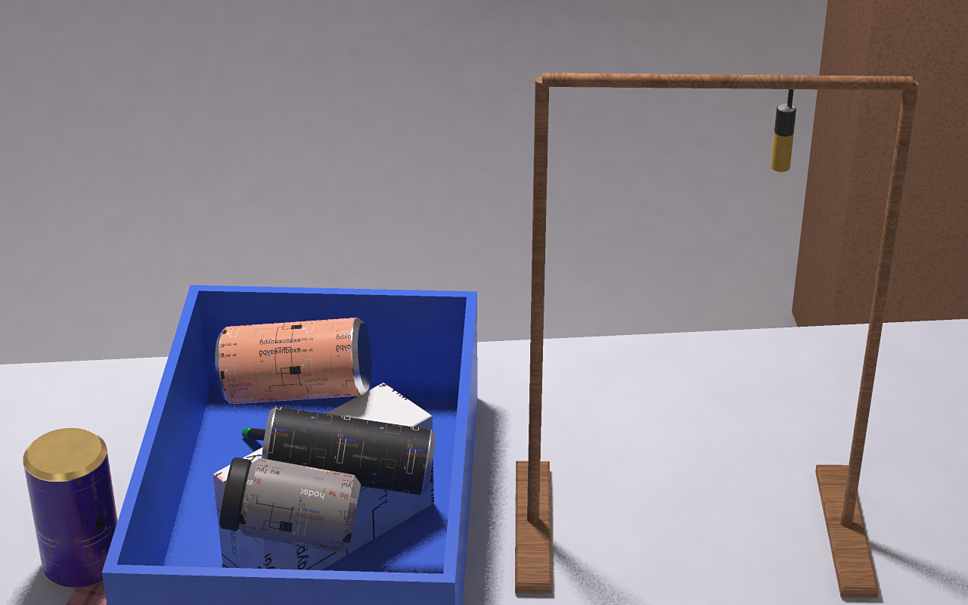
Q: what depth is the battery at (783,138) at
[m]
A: 1.35
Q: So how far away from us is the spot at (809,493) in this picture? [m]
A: 1.62
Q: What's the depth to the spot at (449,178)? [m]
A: 3.49
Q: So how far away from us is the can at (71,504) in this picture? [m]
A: 1.46
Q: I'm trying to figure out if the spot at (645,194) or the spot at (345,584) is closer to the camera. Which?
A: spot at (345,584)
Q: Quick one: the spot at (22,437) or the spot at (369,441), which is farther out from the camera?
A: spot at (22,437)
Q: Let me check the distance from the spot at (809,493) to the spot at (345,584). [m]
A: 0.47
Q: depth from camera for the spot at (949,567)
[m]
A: 1.54
